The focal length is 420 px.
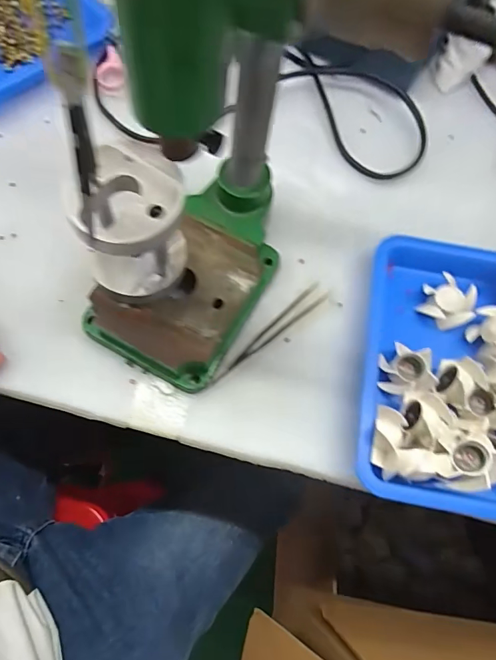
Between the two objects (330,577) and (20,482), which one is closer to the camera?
(20,482)

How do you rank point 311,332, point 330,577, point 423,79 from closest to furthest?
point 311,332 → point 423,79 → point 330,577

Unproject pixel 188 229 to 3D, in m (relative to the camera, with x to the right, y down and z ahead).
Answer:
(-0.052, -0.080, 0.364)

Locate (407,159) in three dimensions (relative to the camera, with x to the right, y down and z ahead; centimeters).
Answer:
(14.6, -15.4, 44.0)

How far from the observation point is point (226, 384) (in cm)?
34.4

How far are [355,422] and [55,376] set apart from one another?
24.0 cm

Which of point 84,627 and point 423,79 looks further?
point 423,79

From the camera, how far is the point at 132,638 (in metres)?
0.382

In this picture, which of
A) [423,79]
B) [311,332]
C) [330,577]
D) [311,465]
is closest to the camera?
[311,465]

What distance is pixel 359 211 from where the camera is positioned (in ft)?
1.399

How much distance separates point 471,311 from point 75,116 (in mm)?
322

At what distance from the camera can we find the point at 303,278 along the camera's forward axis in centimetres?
39.2

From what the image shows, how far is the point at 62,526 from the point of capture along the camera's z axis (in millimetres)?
468

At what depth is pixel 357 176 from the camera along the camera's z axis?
1.439 feet

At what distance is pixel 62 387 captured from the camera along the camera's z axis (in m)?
0.324

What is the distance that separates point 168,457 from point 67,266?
0.443m

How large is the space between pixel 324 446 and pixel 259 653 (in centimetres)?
25.7

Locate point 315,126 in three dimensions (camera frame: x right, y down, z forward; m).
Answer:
(0.064, -0.196, 0.462)

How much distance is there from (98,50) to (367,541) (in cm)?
94.6

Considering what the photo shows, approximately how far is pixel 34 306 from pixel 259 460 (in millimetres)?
229

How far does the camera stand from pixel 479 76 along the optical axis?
492mm

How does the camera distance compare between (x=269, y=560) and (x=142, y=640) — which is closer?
(x=142, y=640)

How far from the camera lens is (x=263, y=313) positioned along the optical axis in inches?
14.69
